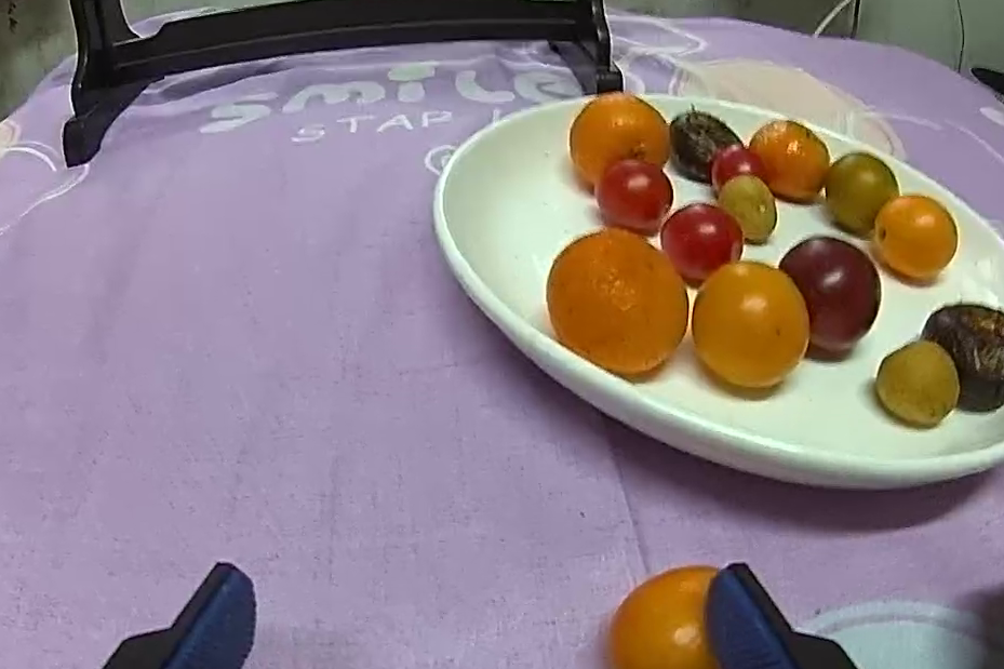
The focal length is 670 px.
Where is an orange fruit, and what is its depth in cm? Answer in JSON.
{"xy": [618, 297], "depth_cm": 17.8}
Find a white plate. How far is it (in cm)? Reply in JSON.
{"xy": [510, 200], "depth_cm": 26.1}
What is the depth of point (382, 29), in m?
0.385
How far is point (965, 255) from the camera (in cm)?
24.1
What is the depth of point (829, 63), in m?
0.432
